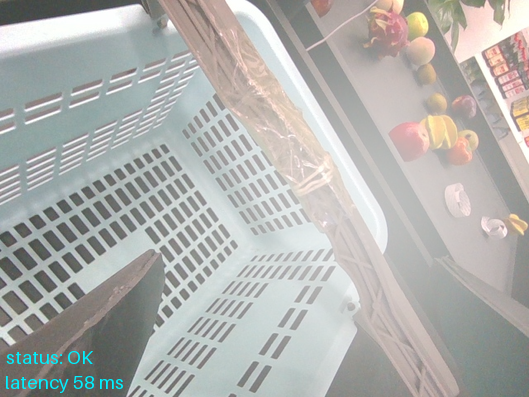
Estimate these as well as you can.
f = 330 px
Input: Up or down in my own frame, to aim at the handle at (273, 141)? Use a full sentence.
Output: In my own camera frame, to point at the handle at (273, 141) I have to go up.
